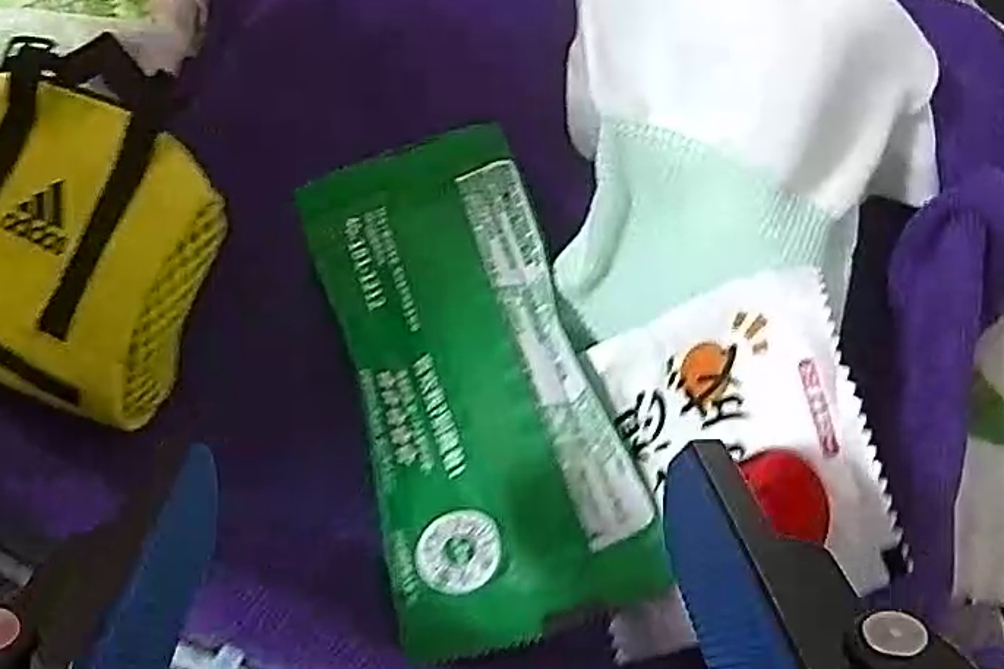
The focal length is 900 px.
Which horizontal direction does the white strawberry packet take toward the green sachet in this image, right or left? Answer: left
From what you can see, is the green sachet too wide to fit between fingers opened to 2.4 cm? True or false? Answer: true
